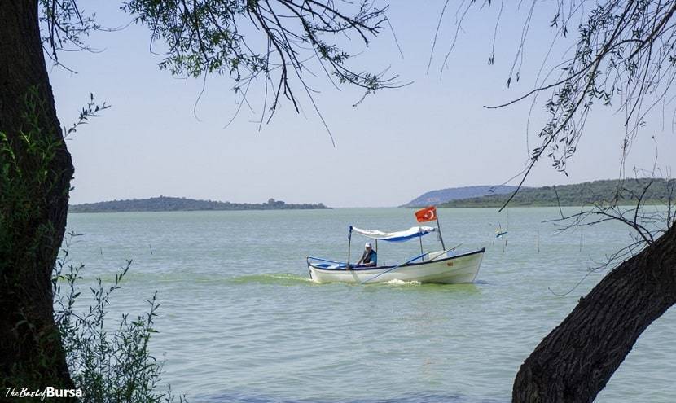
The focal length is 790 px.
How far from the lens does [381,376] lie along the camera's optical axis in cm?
1241

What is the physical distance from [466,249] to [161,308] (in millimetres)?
38299

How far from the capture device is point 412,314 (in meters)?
20.6

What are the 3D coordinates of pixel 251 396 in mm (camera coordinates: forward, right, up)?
(10820, -1185, -2670)

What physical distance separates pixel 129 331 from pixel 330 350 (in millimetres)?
10469

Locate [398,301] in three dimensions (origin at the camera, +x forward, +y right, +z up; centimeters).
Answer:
(2330, 178, -295)

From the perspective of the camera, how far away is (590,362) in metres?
3.77

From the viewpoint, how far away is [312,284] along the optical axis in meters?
28.5

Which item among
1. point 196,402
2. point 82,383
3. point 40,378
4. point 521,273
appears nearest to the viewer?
point 40,378

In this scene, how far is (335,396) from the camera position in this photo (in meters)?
11.0

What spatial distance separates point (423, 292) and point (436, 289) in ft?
2.74

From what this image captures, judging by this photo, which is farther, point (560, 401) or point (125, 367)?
point (125, 367)

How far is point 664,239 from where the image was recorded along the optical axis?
376 centimetres

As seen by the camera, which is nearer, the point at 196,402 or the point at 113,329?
the point at 196,402

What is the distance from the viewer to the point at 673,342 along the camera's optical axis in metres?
15.1

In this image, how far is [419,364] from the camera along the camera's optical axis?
1356 centimetres

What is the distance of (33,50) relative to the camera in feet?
13.8

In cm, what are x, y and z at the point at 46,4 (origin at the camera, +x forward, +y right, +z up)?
(628, -231, 156)

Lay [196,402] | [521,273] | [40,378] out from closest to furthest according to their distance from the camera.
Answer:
1. [40,378]
2. [196,402]
3. [521,273]

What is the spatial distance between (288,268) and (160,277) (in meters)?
7.45

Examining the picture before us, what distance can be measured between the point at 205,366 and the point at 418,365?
357 cm

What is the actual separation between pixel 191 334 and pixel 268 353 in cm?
283
